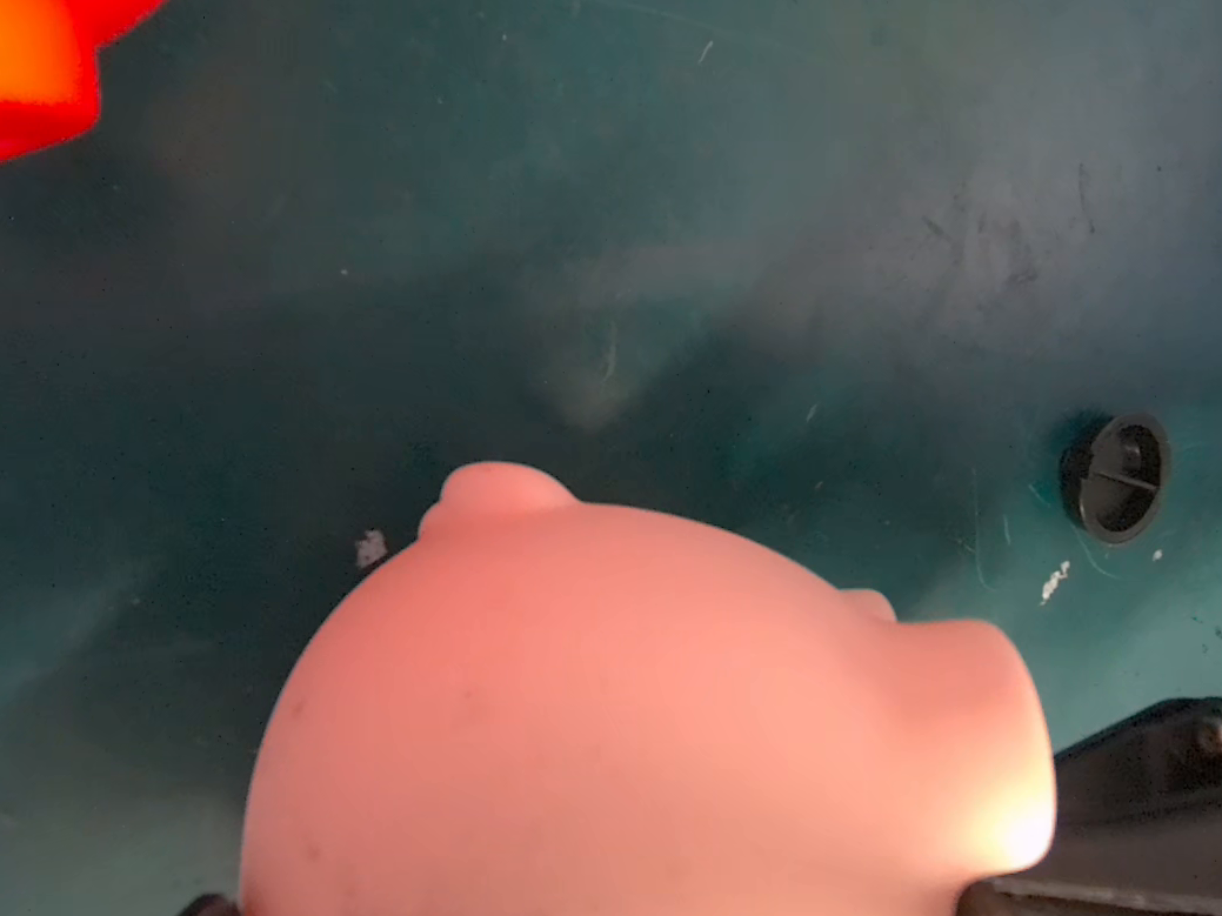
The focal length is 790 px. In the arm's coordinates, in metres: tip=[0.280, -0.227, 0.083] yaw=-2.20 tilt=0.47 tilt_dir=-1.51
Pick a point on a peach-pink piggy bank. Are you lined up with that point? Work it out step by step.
Peach-pink piggy bank: pixel (635, 794)
Where the gripper would land: (590, 865)
Offset right in the picture ≈ 0.000 m
Offset up in the picture ≈ 0.017 m
Picture right, in the arm's axes = (cos(yaw), sin(yaw)) = (cos(-2.20), sin(-2.20)) = (-0.589, -0.808)
Picture up, in the arm's axes = (-sin(yaw), cos(yaw)) = (0.808, -0.589)
Move = offset right × picture right + offset up × picture up = 0.000 × (-0.589, -0.808) + 0.017 × (0.808, -0.589) = (0.014, -0.010) m
Target = tip + move = (0.280, -0.227) + (0.014, -0.010) = (0.294, -0.237) m
Distance to move = √(0.014² + (-0.010)²) = 0.017 m
Lined up (within 0.02 m)? 0.017 < 0.02, so yes
